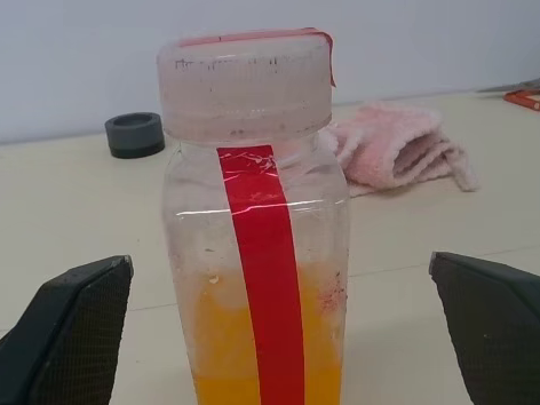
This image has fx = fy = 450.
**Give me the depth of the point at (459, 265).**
The point at (459, 265) sits about 3.7 in away.

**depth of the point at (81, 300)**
Depth: 2.8 in.

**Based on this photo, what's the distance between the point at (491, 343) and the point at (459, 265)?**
Looks like 0.8 in.

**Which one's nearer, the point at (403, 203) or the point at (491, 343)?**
Pretty sure it's the point at (491, 343).

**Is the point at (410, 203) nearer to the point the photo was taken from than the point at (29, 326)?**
no

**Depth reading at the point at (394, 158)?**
About 14.2 in from the camera.

